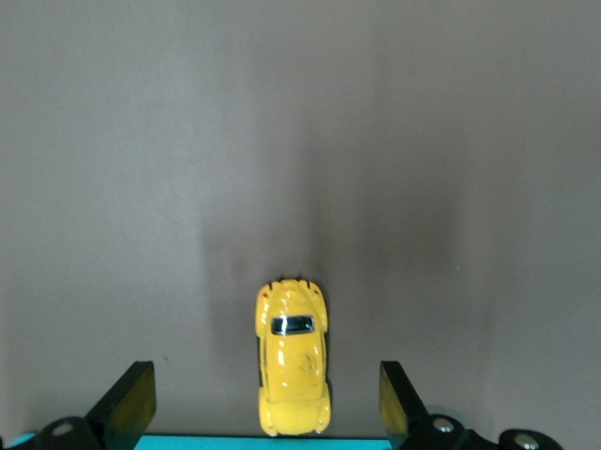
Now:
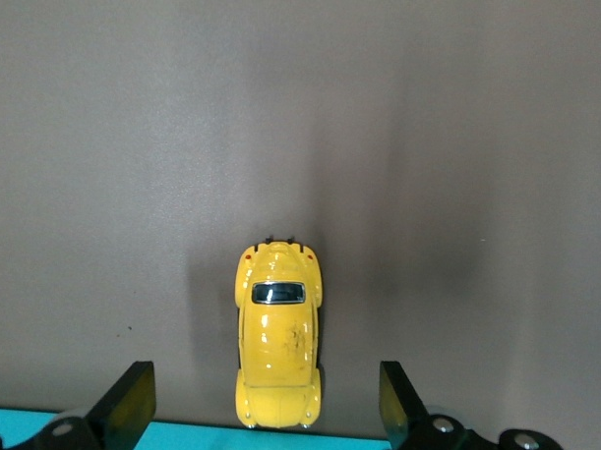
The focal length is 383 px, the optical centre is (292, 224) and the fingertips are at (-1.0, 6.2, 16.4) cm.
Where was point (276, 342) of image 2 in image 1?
[292, 365]
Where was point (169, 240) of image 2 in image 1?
[196, 282]
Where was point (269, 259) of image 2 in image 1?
[282, 296]
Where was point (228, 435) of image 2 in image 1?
[254, 443]
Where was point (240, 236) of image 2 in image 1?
[255, 275]
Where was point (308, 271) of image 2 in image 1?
[315, 304]
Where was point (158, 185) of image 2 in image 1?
[184, 233]
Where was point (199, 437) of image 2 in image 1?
[229, 447]
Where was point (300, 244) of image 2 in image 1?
[306, 280]
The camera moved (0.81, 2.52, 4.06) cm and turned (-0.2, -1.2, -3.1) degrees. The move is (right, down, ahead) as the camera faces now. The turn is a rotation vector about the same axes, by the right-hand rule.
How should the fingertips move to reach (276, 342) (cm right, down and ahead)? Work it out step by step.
Same point in image 1: (292, 365)
Lens distortion: small
Without the rotation = (292, 365) rotated by (0.2, 1.2, 3.1) degrees = (292, 363)
Disparity in y = 363 - 342 = 21 px
Pixels from centre = 363 - 224 = 139 px
Depth = (focal length * move down - pixels from centre * move ahead) / disparity = (383 * 2.52 - 139 * 4.06) / 21 = (965.16 - 564.34) / 21 = 400.82 / 21 = 19.1 cm
Right of the camera = (x - centre x) * depth / focal length = (276 - 292) * 19.1 / 383 = -0.8 cm
Down from the camera = (y - centre y) * depth / focal length = (342 - 224) * 19.1 / 383 = 5.9 cm
From the fingertips = (right, down, depth) - fingertips = (-0.8, 5.9, 19.1) - (-1.0, 6.2, 16.4) = (0.2, -0.3, 2.7) cm
Between the fingers? no
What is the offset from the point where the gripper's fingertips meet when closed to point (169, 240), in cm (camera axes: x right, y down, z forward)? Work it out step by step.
Same point in image 1: (196, 282)
Lens distortion: small
Without the rotation = (196, 282) rotated by (0.2, 1.2, 3.1) degrees = (202, 275)
Disparity in y = 275 - 240 = 35 px
Pixels from centre = 275 - 224 = 51 px
Depth = (focal length * move down - pixels from centre * move ahead) / disparity = (383 * 2.52 - 51 * 4.06) / 35 = (965.16 - 207.06) / 35 = 758.1 / 35 = 21.7 cm
Right of the camera = (x - centre x) * depth / focal length = (169 - 292) * 21.7 / 383 = -7.0 cm
Down from the camera = (y - centre y) * depth / focal length = (240 - 224) * 21.7 / 383 = 0.9 cm
From the fingertips = (right, down, depth) - fingertips = (-7.0, 0.9, 21.7) - (-1.0, 6.2, 16.4) = (-6.0, -5.3, 5.3) cm
Between the fingers? no
